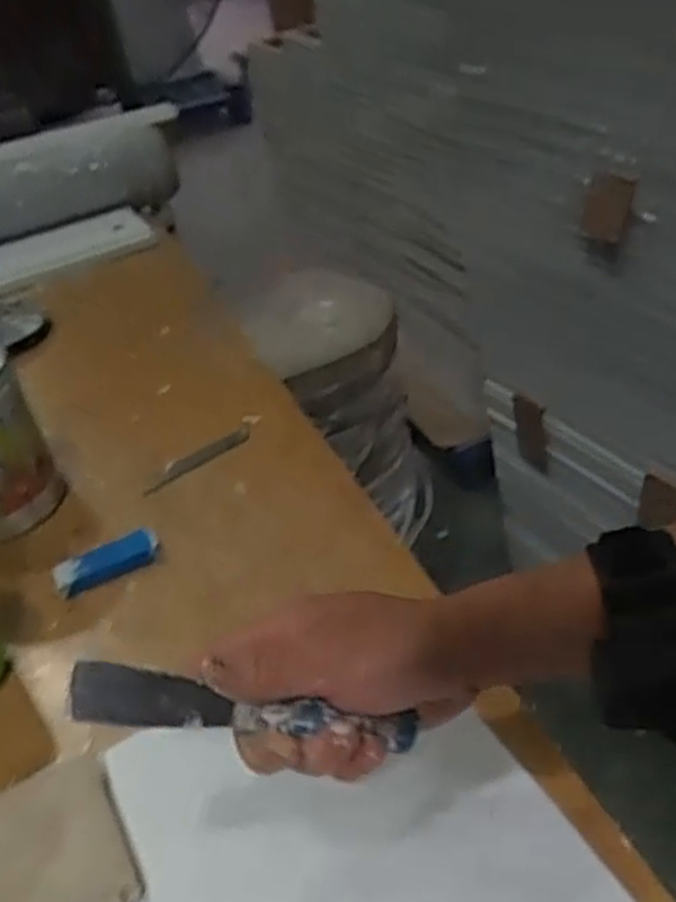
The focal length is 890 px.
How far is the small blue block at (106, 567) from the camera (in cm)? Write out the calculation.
Edge pixels: (55, 585), (158, 540)
True span ≈ 7.7 cm
Apparent span = √((158 − 55)² + (585 − 540)²) = 112 px
Distance = focal length × true span ÷ apparent span = 890 × 7.7 ÷ 112 = 61.2 cm
